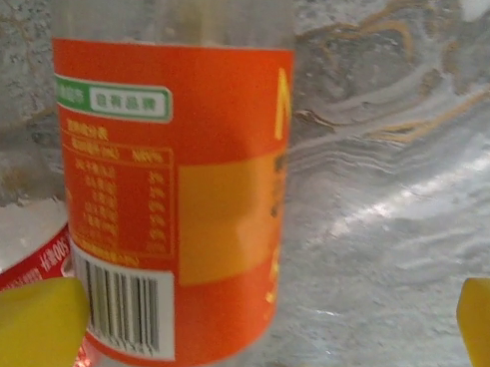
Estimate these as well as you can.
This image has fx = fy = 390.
| the orange-labelled bottle at (182, 213) from fingertips, gripper axes | 0.019 metres to the left, 0.025 metres up, 0.001 metres back. |
